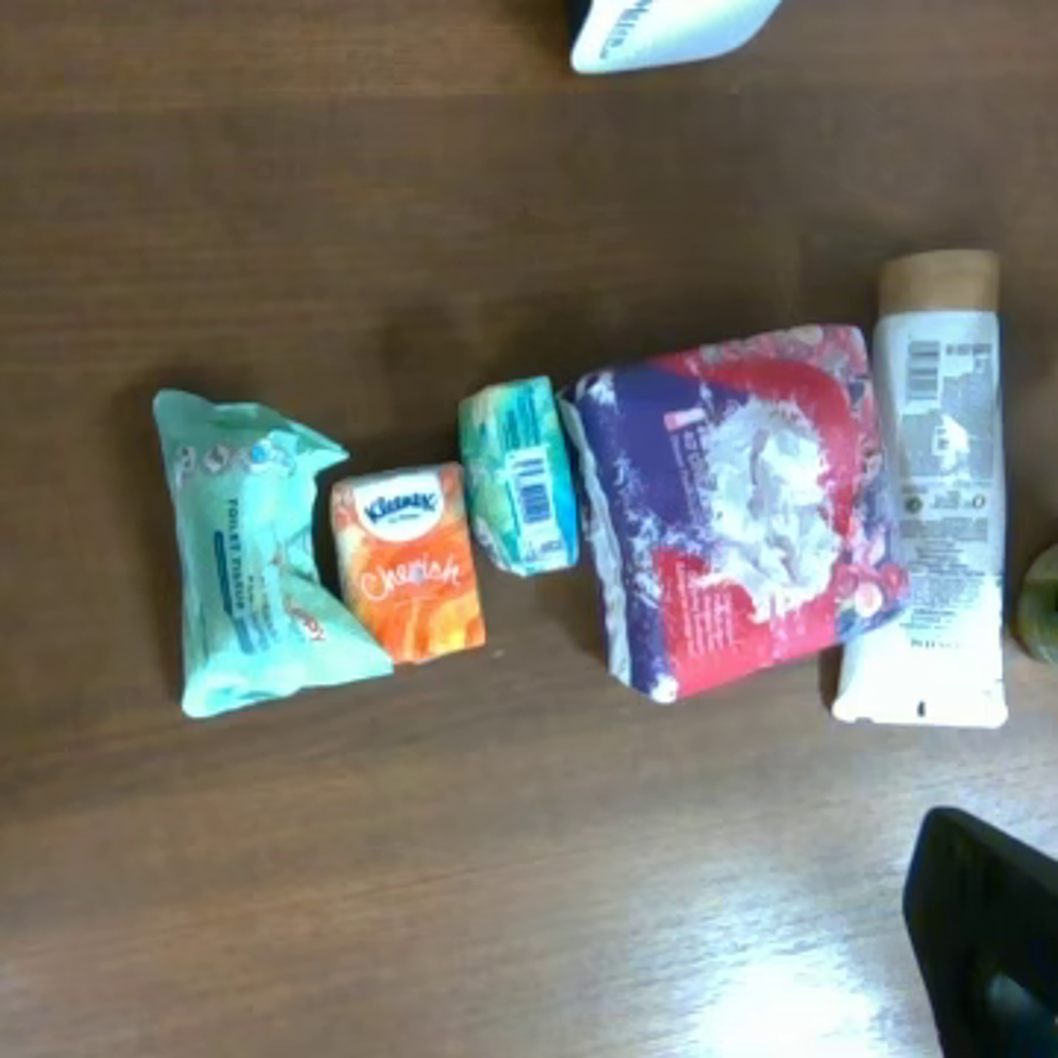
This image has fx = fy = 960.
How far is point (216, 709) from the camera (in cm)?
38.0
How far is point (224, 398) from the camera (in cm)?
39.1
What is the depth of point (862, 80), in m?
0.447
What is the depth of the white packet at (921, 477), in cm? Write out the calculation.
Actual span ≈ 18.5 cm
Endpoints: (921, 312), (921, 721)
Span in pixels = 721 − 312 = 409 px
Depth = focal length × actual span ÷ span in pixels = 960 × 18.5 ÷ 409 = 43.4 cm
